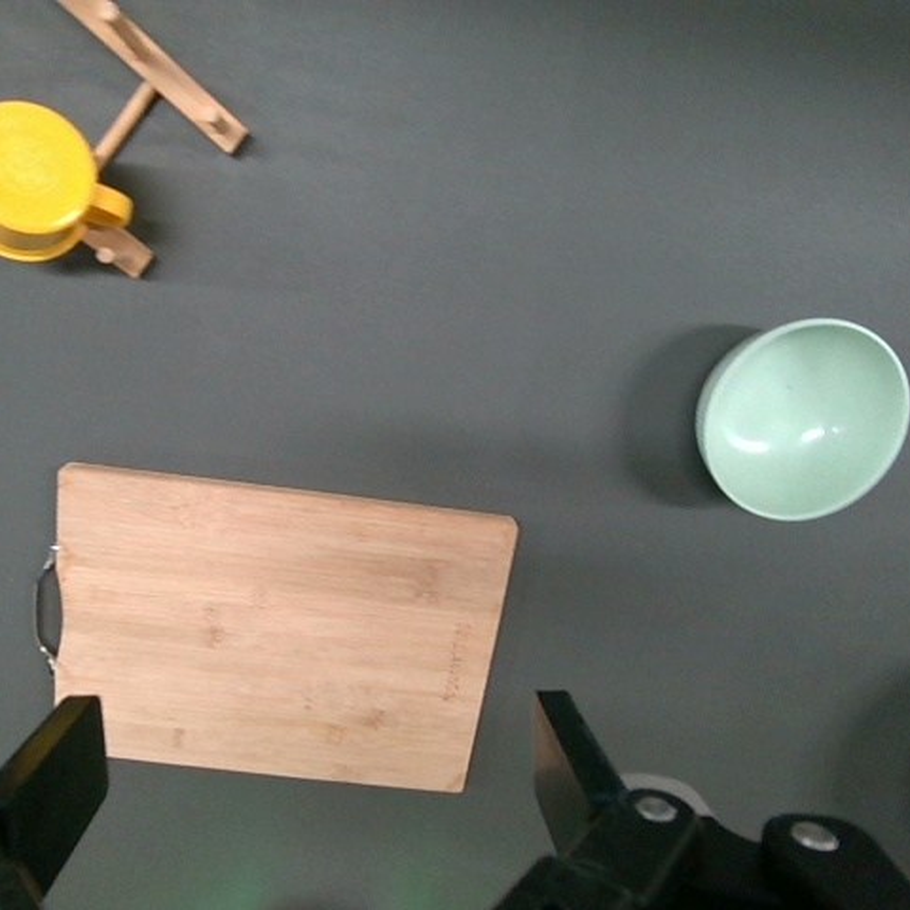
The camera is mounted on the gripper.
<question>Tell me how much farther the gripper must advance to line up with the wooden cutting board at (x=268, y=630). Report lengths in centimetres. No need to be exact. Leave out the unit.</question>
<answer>38</answer>
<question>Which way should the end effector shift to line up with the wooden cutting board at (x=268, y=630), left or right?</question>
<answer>left</answer>
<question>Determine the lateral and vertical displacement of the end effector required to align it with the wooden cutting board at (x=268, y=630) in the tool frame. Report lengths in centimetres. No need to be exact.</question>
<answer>7 left, then 10 down</answer>
